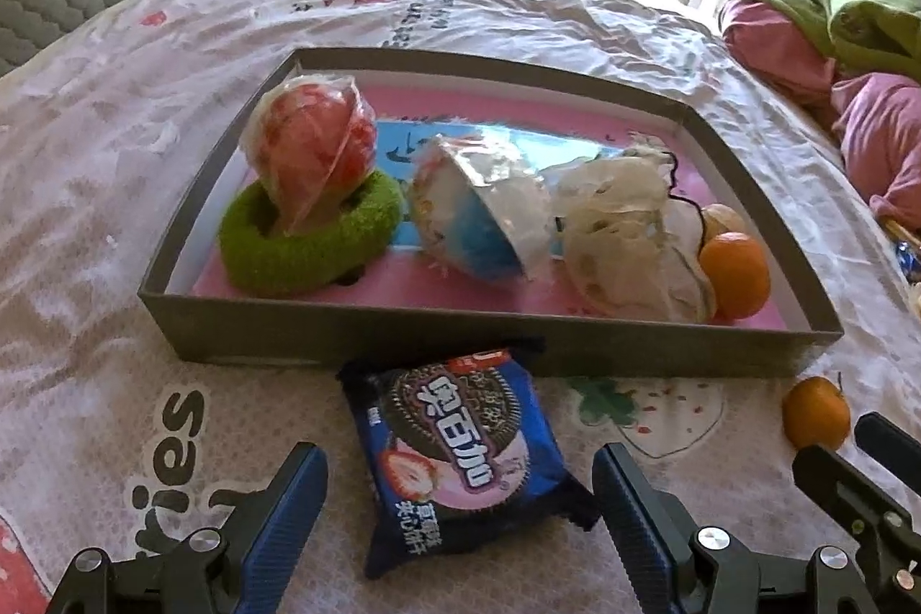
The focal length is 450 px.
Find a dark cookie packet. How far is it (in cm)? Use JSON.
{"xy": [464, 461], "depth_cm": 12.0}
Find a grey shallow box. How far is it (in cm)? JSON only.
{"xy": [248, 330], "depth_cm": 13.4}
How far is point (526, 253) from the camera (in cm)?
14.8
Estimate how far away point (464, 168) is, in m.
0.15
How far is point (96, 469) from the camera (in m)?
0.11
